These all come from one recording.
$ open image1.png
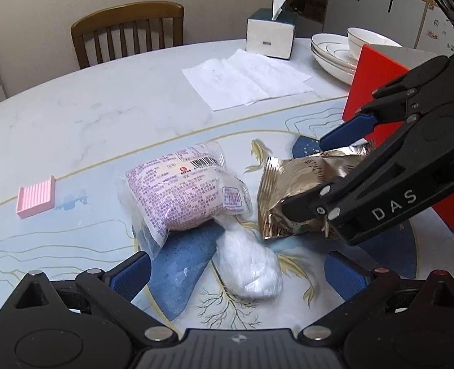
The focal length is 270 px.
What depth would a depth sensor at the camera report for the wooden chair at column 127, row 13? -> 840 millimeters
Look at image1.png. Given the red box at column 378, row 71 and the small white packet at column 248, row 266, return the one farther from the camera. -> the red box
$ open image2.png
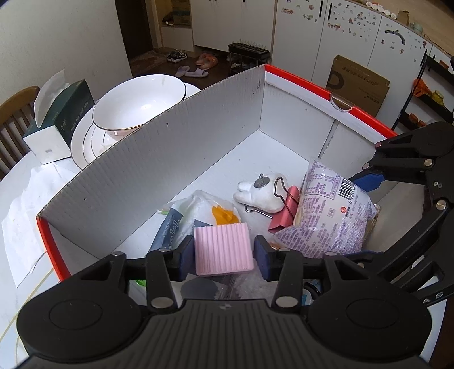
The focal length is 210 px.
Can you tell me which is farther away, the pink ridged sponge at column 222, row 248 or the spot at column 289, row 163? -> the spot at column 289, row 163
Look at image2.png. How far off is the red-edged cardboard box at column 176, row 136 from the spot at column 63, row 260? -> 140 millimeters
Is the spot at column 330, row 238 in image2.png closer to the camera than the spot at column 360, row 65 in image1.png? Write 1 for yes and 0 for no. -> 1
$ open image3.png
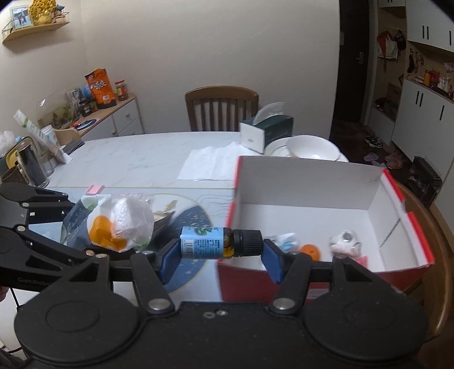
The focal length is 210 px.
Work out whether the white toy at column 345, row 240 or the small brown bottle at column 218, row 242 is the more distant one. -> the white toy
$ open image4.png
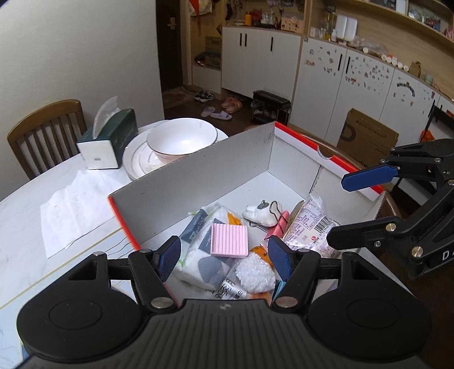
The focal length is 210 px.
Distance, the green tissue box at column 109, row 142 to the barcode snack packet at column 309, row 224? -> 365 millimeters
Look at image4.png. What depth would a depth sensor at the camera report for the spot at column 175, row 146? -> 358 millimeters
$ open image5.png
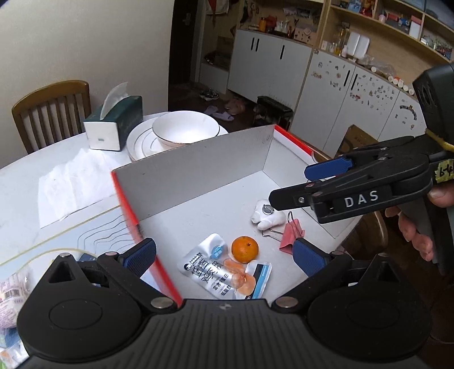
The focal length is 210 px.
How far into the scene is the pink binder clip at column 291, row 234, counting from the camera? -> 297 millimeters
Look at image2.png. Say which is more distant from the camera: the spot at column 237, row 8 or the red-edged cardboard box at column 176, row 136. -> the spot at column 237, row 8
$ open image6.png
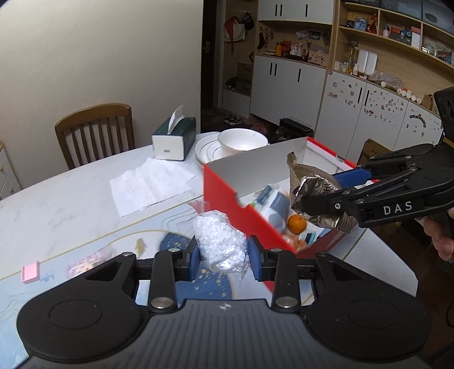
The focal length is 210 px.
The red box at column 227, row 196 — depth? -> 309 millimeters
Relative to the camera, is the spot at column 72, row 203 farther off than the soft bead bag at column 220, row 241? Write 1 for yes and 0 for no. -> 1
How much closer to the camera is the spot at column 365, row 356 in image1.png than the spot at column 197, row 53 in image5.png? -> 2478 millimeters
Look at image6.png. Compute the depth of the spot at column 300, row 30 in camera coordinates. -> 1862 millimeters
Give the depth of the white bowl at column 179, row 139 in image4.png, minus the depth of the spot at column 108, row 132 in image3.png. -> -619 millimeters
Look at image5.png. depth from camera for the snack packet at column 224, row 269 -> 250 millimeters
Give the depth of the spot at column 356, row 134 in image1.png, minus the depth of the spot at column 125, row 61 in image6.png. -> -707 millimeters
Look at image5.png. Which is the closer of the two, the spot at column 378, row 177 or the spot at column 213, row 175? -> the spot at column 378, row 177
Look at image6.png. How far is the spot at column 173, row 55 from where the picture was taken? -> 1044 millimeters
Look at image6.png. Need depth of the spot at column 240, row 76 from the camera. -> 2569 millimeters
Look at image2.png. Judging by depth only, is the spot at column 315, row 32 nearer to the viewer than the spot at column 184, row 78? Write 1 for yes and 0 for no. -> 1
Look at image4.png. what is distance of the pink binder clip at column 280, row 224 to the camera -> 286 millimeters
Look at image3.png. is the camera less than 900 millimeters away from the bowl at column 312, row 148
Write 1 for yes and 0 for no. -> 1
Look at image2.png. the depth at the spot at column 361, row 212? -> 136 millimeters
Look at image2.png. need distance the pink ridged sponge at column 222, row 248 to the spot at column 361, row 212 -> 109 millimeters
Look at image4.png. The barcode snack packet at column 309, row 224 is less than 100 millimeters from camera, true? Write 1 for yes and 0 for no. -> 0
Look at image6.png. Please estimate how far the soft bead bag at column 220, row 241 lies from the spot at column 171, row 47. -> 1258 millimeters
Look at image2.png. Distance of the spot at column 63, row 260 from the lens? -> 103 millimeters
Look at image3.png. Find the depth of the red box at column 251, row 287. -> 215 millimeters
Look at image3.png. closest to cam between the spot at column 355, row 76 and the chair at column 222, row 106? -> the chair at column 222, row 106
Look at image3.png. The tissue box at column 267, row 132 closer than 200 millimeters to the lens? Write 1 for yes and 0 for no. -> 0
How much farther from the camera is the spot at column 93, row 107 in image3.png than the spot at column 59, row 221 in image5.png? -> 785 millimeters
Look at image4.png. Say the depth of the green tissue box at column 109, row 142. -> 356 millimeters
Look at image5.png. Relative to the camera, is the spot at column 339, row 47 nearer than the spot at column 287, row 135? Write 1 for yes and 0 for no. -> 0
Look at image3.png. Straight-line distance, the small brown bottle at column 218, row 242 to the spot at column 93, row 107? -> 1338 millimeters
